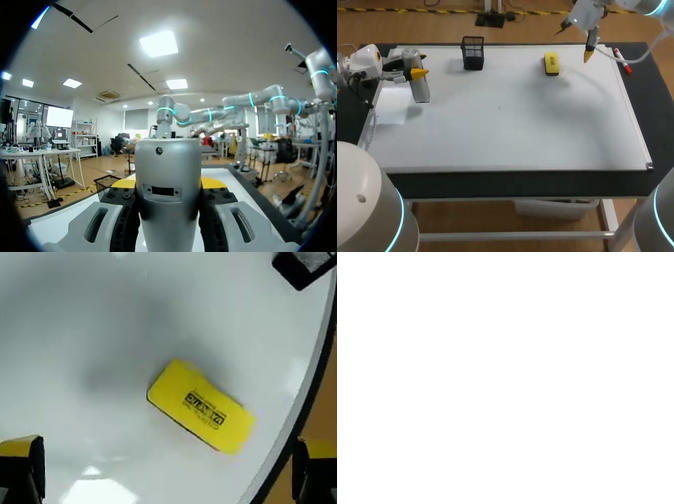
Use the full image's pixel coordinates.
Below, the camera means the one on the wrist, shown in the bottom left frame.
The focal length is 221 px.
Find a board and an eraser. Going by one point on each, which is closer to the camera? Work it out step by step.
Board: pixel (89, 298), depth ≈ 23.9 cm
Eraser: pixel (201, 404), depth ≈ 20.4 cm
Compare the depths: 20.4 < 23.9
Closer to the camera: eraser
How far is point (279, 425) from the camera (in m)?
0.24
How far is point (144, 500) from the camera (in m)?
0.19
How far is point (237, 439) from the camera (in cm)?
19.7
